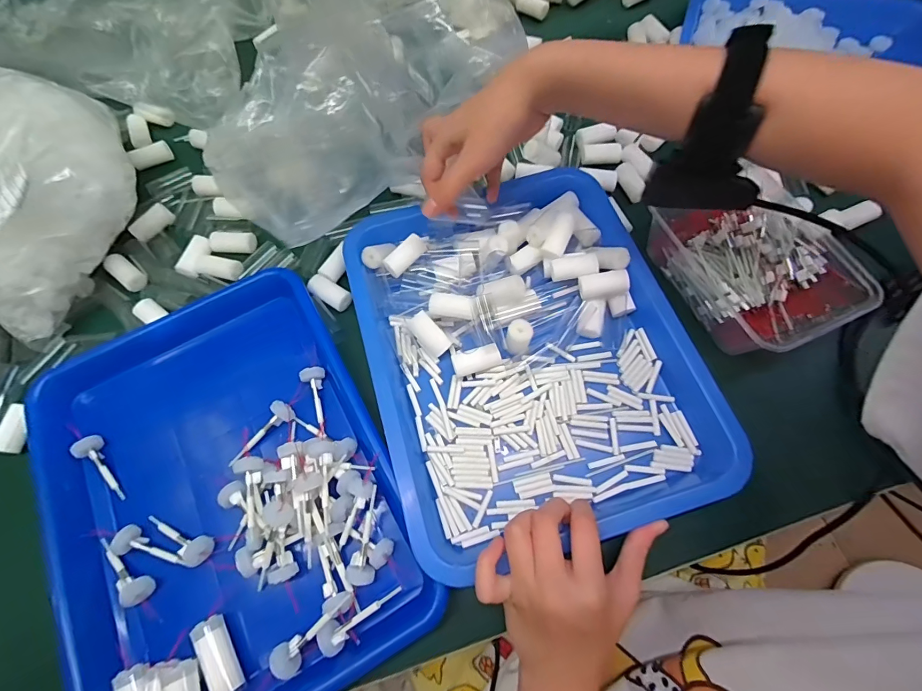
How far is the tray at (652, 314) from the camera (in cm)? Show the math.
Edges: (505, 182), (627, 533)
True size ≈ 32.1 cm
Apparent size = sqrt((627 - 505)^2 + (533 - 182)^2) = 372 px
Focal length ≈ 410 px
Distance = focal length * true size / apparent size = 410 * 32.1 / 372 = 35.4 cm
